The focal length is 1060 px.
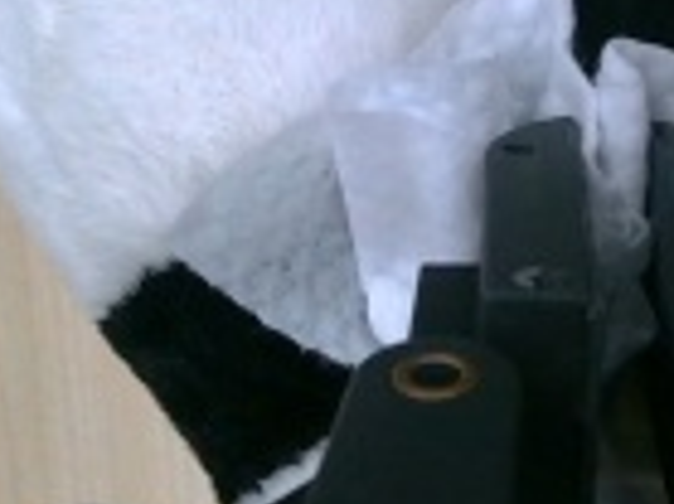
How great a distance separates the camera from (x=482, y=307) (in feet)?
0.24

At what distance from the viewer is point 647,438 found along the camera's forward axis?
0.296 ft

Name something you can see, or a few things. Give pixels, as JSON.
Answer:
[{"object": "crumpled white wet wipe", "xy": [448, 142]}]

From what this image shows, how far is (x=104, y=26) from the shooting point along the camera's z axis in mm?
123

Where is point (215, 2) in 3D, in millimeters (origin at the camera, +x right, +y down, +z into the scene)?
(-13, -28, 119)

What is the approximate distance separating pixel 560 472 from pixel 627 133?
0.03 metres

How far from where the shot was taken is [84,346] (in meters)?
0.25

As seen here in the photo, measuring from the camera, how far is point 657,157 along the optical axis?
0.302ft

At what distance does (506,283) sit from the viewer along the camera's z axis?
73mm

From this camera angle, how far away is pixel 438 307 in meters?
0.08

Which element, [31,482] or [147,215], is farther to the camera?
[31,482]

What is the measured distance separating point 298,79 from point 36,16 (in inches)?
1.47

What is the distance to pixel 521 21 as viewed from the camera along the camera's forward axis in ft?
0.32

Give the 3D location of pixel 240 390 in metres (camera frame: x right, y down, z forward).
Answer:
(-0.009, 0.014, 0.114)

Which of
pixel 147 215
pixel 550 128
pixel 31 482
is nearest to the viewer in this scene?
pixel 550 128

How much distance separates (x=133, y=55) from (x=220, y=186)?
24 millimetres

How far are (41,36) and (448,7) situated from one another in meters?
0.05

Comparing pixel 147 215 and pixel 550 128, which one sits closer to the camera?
pixel 550 128
